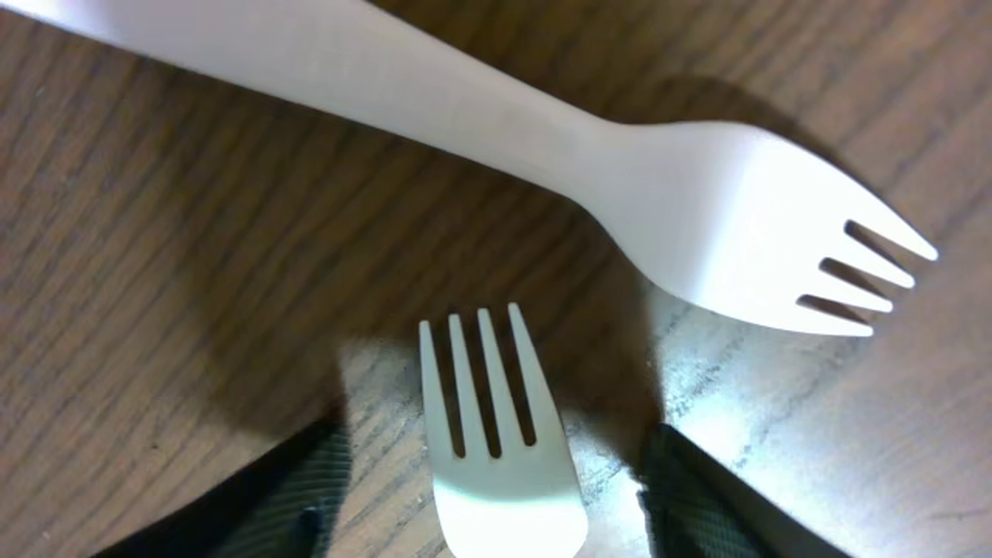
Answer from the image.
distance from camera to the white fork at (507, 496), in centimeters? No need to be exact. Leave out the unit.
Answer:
9
